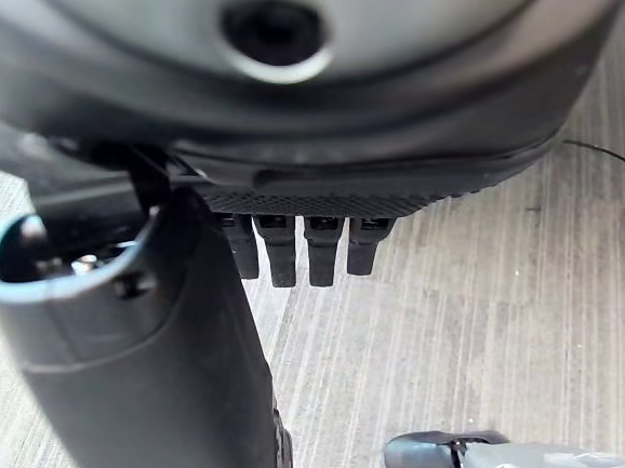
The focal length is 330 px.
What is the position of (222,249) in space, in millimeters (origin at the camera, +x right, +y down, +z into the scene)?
(-19, 3, 69)

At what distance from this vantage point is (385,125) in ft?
0.194

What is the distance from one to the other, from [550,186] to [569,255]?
15.2 centimetres

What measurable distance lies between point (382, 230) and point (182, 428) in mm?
100

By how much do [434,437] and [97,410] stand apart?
1.891 feet

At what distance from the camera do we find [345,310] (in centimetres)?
64.2

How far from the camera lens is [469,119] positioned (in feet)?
0.195

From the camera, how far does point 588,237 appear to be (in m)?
0.629

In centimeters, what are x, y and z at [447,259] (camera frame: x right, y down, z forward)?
(27.3, 5.3, 65.7)

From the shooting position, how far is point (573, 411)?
536 millimetres

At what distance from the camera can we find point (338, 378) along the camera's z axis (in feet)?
1.956

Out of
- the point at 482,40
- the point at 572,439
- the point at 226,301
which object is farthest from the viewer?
the point at 572,439

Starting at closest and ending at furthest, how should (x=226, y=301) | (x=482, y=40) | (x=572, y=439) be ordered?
1. (x=482, y=40)
2. (x=226, y=301)
3. (x=572, y=439)

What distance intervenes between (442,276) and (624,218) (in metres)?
0.367

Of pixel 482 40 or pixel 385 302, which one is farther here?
pixel 385 302

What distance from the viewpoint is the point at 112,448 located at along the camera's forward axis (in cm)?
6.9

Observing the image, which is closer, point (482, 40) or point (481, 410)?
point (482, 40)

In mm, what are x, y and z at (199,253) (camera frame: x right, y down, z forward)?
(-21, 4, 61)

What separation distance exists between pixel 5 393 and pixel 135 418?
83.5cm

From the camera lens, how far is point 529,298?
60.8 centimetres

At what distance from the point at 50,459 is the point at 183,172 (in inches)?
30.38

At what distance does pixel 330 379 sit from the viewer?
59.8 cm
